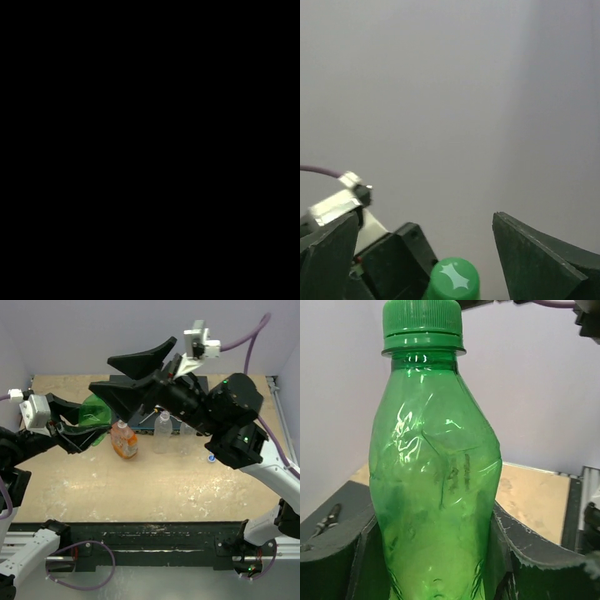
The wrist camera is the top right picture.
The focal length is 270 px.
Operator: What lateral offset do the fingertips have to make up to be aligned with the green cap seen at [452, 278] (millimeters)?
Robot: From here, 16 mm to the right.
